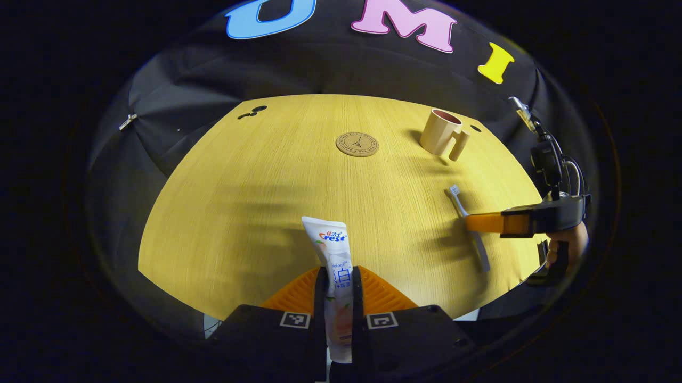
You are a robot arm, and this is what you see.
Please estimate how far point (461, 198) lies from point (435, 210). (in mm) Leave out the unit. 81
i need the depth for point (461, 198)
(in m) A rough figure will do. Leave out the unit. 0.27
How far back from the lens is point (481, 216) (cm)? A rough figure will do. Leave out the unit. 19
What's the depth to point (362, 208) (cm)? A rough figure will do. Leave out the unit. 25
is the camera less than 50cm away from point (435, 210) yes
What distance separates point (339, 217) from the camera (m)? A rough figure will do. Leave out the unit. 0.24
